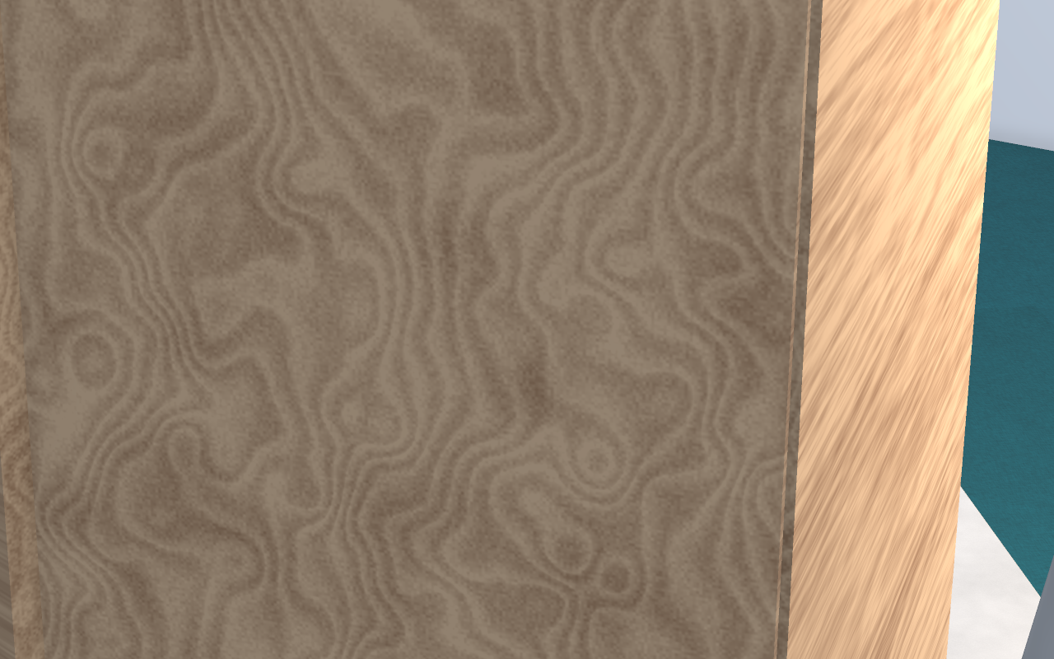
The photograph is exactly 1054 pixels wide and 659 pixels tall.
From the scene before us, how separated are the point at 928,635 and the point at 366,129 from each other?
515 mm

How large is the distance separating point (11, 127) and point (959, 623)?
0.841 m

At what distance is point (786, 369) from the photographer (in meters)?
0.829

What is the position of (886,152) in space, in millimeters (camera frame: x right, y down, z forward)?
(129, -63, 941)

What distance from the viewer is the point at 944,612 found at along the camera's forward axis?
4.270ft

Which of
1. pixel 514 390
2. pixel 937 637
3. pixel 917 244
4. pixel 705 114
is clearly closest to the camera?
pixel 705 114

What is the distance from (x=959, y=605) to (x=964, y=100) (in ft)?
1.749

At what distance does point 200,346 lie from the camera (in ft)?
2.930

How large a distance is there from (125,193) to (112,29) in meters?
0.057

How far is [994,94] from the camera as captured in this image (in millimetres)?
4672

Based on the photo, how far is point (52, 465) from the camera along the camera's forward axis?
930mm

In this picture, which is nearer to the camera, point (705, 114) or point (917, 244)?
point (705, 114)

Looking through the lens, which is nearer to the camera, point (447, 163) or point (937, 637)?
point (447, 163)

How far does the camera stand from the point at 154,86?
862 mm

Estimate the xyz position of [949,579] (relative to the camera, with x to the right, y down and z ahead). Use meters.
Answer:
(0.209, 0.124, 1.301)

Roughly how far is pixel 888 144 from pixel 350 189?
0.208m

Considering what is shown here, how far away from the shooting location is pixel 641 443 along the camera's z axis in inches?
33.65

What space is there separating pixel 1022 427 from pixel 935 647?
2.317 metres

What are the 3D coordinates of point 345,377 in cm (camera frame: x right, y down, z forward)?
(-6.1, 1.6, 88.0)

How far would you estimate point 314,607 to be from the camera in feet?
3.011

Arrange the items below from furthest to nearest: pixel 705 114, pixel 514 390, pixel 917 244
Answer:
pixel 917 244, pixel 514 390, pixel 705 114

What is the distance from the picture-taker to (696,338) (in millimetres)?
835
